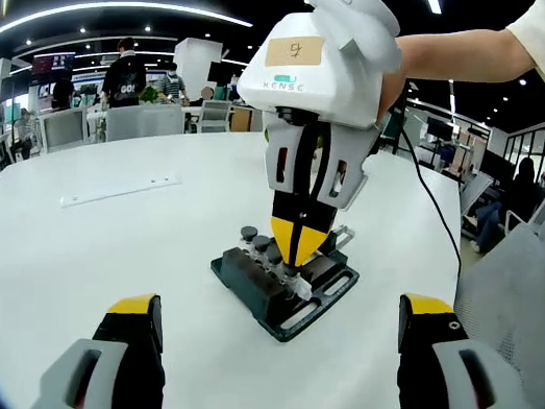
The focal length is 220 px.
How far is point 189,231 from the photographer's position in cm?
32.7

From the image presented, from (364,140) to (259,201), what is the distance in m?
0.338

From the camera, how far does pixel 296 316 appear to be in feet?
0.693

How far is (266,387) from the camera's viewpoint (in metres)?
0.137

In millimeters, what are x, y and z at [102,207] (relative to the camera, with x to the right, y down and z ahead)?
(-333, 6, 335)

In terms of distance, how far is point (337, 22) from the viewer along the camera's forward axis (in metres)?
0.066

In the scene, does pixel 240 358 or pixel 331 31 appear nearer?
pixel 331 31

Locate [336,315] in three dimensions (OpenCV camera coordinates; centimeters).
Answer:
(7.1, 12.5, 21.7)

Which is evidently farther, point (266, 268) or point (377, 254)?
point (377, 254)

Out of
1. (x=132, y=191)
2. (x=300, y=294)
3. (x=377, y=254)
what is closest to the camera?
(x=300, y=294)

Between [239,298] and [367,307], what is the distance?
15.4cm

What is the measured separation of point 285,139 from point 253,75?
75 mm

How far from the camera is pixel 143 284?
0.214 metres

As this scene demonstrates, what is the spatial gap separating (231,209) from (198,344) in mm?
273

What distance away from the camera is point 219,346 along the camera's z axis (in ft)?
0.552

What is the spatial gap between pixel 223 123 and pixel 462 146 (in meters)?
5.143

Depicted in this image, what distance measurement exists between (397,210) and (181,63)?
554.2cm

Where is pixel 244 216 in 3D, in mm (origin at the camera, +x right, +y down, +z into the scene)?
(-50, 21, 391)

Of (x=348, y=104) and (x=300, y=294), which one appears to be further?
(x=300, y=294)

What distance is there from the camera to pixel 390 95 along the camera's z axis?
12.8 centimetres

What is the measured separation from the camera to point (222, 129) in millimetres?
3242

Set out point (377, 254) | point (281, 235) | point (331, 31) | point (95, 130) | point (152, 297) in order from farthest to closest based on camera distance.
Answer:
point (95, 130) > point (377, 254) > point (281, 235) > point (152, 297) > point (331, 31)

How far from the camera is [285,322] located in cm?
20.3
